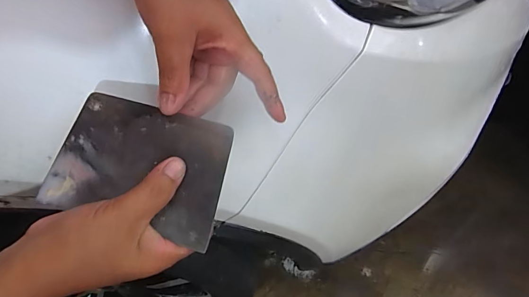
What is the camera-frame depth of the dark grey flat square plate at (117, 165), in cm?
28.6
